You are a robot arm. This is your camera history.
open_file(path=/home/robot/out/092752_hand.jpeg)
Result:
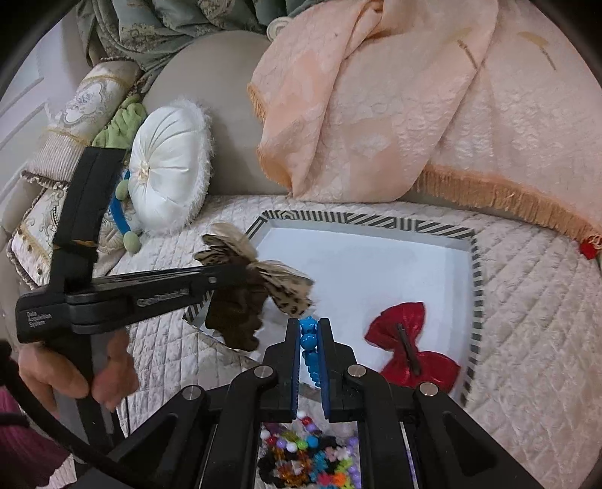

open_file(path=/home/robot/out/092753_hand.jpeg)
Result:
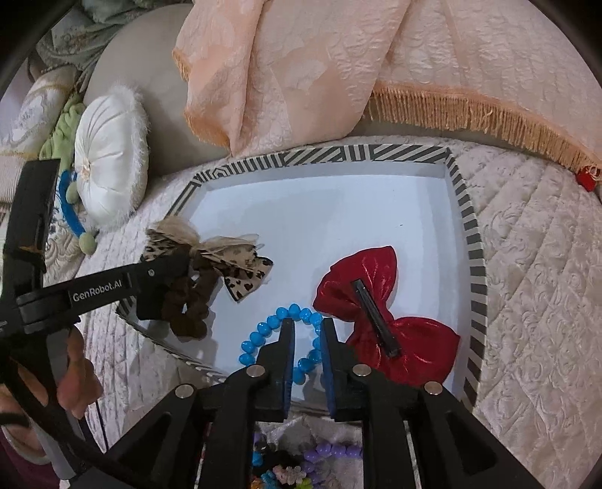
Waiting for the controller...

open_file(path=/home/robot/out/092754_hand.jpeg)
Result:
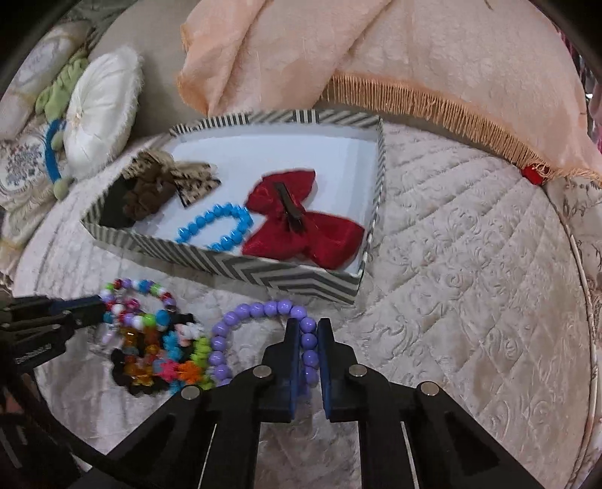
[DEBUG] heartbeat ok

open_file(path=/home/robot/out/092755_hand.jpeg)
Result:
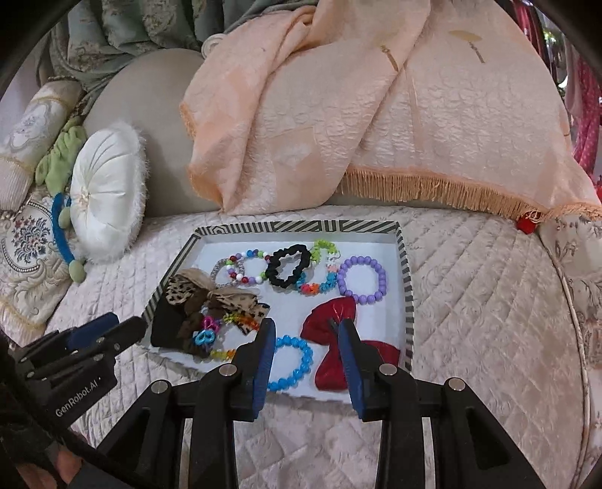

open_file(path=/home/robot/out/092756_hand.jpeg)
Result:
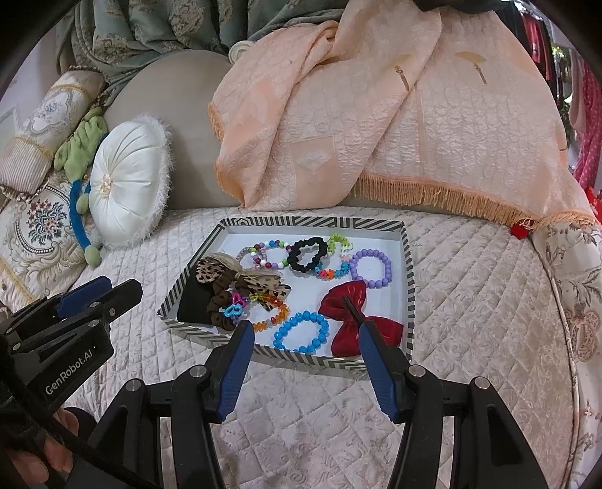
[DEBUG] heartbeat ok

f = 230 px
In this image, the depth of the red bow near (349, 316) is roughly 0.258m.
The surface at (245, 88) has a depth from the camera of 0.360m.
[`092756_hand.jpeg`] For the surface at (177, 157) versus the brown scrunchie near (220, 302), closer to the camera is the brown scrunchie near (220, 302).
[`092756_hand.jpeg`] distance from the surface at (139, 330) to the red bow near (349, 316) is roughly 0.336m
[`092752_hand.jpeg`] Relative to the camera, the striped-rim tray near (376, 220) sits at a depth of 0.299m.
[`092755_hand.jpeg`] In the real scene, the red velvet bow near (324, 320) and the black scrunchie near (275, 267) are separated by 0.104m, point to point.
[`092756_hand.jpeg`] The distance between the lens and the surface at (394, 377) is 0.072m.
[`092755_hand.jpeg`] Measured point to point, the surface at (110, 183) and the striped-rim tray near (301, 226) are 0.461m apart.
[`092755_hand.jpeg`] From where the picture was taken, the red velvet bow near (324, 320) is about 0.234m away.
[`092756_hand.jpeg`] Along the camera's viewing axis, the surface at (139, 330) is 0.309m out.
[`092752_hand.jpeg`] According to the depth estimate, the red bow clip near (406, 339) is 0.192m from the camera.
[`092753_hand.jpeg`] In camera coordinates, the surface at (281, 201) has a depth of 0.246m.
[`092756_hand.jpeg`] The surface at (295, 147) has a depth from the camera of 0.402m.
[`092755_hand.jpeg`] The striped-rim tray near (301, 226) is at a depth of 0.329m.
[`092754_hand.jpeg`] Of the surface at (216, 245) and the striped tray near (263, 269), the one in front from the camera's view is the striped tray near (263, 269).
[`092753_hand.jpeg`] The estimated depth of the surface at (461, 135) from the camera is 0.215m.
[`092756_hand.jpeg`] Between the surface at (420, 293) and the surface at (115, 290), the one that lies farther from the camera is the surface at (420, 293).
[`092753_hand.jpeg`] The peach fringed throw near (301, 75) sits 0.223m from the camera.
